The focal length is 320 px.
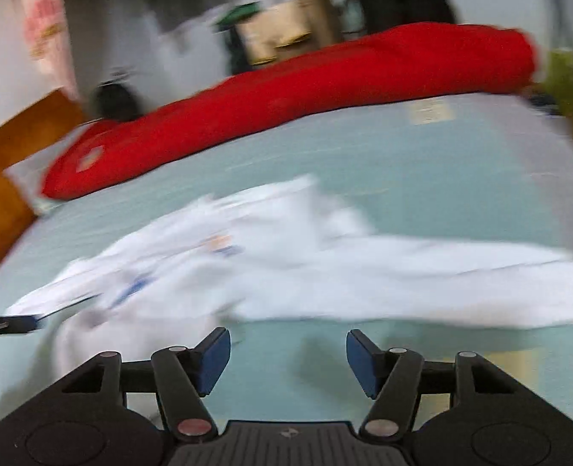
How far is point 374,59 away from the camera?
604 mm

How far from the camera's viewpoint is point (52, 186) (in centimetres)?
109.6

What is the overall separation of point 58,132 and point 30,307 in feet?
4.424

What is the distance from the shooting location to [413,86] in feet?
1.891

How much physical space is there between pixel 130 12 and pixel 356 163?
106.03 inches

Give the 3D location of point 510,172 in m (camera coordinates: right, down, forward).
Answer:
(0.285, -0.084, 0.328)

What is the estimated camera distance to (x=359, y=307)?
253 millimetres

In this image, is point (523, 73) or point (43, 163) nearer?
point (523, 73)

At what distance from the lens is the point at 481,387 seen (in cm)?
7.1

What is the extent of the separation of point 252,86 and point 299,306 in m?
0.633

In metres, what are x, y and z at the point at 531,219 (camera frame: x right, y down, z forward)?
(0.255, -0.021, 0.261)

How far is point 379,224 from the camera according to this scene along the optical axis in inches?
13.14

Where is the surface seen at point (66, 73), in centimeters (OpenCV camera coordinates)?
(-129.4, -97.9, 137.0)

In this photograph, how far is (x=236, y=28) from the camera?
1.556 metres

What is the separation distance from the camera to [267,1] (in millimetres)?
1849

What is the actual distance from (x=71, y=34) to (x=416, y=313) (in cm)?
247.4

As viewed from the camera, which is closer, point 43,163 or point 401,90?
point 401,90

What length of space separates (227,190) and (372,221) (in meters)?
0.277

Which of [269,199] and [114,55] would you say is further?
[114,55]

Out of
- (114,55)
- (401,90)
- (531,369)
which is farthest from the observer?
(114,55)

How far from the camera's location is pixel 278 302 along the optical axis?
284mm

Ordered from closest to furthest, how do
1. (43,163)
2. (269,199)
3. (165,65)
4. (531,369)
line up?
(531,369), (269,199), (43,163), (165,65)

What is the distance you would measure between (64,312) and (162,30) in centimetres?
261.4
